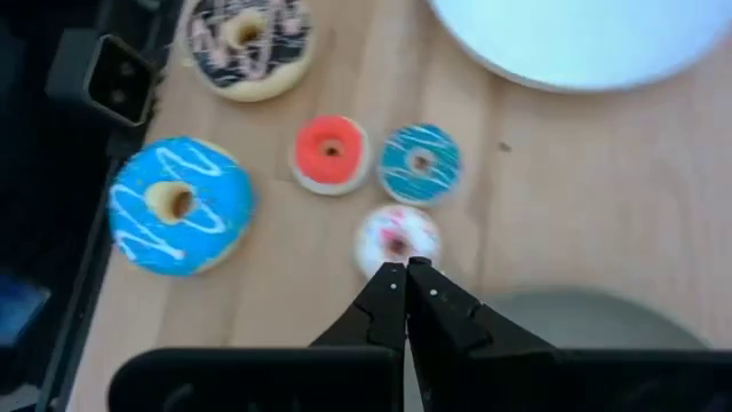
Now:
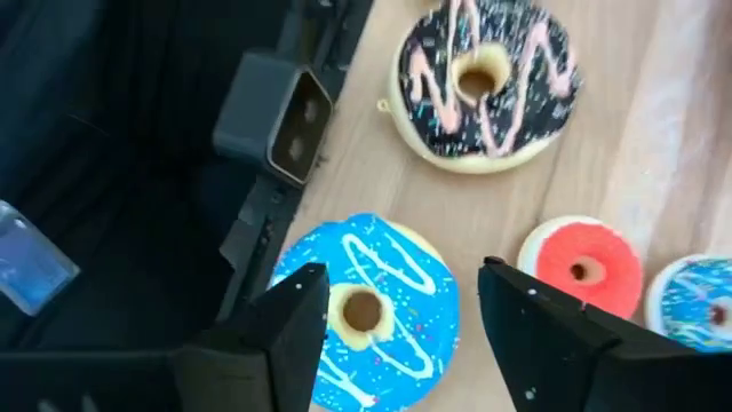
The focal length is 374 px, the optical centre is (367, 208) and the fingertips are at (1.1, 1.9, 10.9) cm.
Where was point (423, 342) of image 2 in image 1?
[213, 207]
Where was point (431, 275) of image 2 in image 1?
[216, 163]
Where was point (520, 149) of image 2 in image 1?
[272, 72]
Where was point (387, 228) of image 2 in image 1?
[188, 140]
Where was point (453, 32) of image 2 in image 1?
[223, 2]
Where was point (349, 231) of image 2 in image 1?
[161, 146]
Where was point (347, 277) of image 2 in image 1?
[161, 176]
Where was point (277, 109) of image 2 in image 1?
[90, 63]
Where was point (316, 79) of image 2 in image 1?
[127, 46]
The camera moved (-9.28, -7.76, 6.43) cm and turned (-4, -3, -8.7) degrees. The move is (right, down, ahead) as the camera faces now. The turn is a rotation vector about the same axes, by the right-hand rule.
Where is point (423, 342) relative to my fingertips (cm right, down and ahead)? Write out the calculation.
Match in image 1: (213, 207)
Lens distortion: small
Corrected for the turn = (213, 207) rotated by (4, 3, 8.7) degrees = (239, 160)
Parallax in x = 239 - 423 = -184 px
Pixels from centre = 239 - 367 = -128 px
Depth = (focal length · move right - pixels from centre · move ahead) / parallax = (374 · (-9.28) - (-128) · 6.43) / (-184) = (-3470.72 - (-823.04)) / (-184) = -2647.68 / (-184) = 14.4 cm
Right of the camera = (x - centre x) · depth / focal length = (423 - 367) · 14.4 / 374 = 2.2 cm
Down from the camera = (y - centre y) · depth / focal length = (342 - 208) · 14.4 / 374 = 5.2 cm
From the fingertips = (right, down, depth) - fingertips = (2.2, 5.2, 14.4) - (1.1, 1.9, 10.9) = (1.1, 3.3, 3.5) cm
Between the fingers? no
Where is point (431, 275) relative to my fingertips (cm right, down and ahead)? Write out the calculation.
Match in image 1: (216, 163)
Lens distortion: small
Corrected for the turn = (216, 163) rotated by (4, 3, 8.7) degrees = (247, 117)
Parallax in x = 247 - 431 = -184 px
Pixels from centre = 247 - 367 = -120 px
Depth = (focal length · move right - pixels from centre · move ahead) / parallax = (374 · (-9.28) - (-120) · 6.43) / (-184) = (-3470.72 - (-771.6)) / (-184) = -2699.12 / (-184) = 14.7 cm
Right of the camera = (x - centre x) · depth / focal length = (431 - 367) · 14.7 / 374 = 2.5 cm
Down from the camera = (y - centre y) · depth / focal length = (275 - 208) · 14.7 / 374 = 2.6 cm
From the fingertips = (right, down, depth) - fingertips = (2.5, 2.6, 14.7) - (1.1, 1.9, 10.9) = (1.4, 0.7, 3.8) cm
Between the fingers? no
